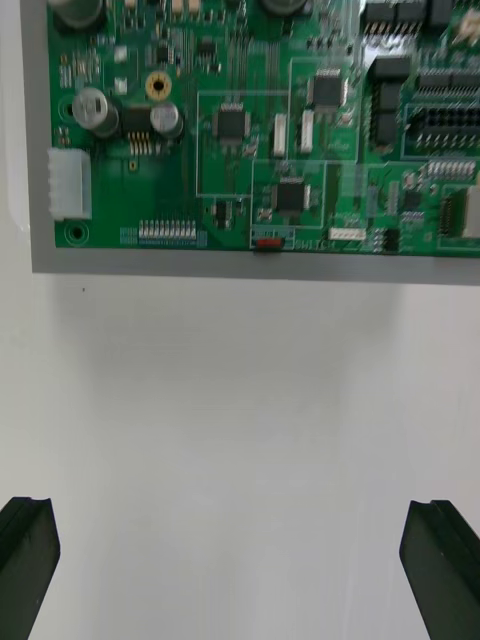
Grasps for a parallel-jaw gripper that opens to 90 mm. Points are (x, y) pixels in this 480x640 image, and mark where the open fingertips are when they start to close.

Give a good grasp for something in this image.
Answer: [[349, 79], [429, 72]]

